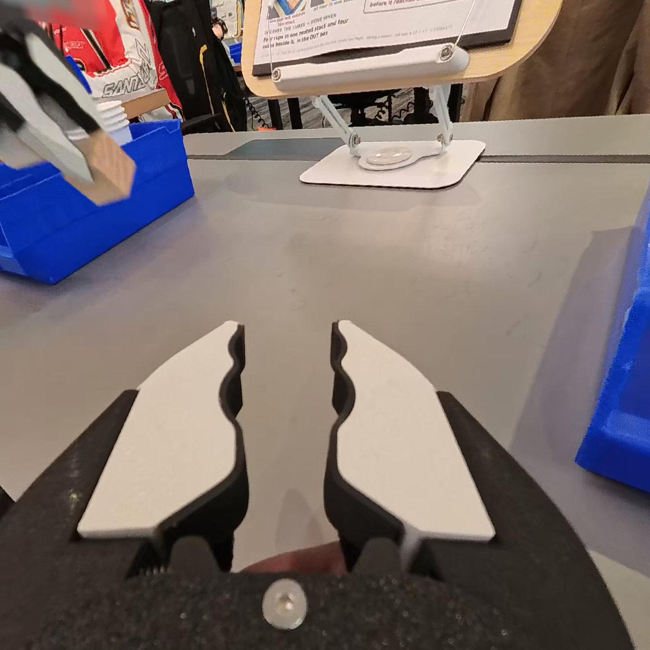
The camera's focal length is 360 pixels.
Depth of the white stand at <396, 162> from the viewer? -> 52.9 cm
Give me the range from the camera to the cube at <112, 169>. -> 31.6 cm
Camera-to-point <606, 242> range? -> 33.4 cm
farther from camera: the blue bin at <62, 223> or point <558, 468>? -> the blue bin at <62, 223>
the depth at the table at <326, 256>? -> 37.7 cm
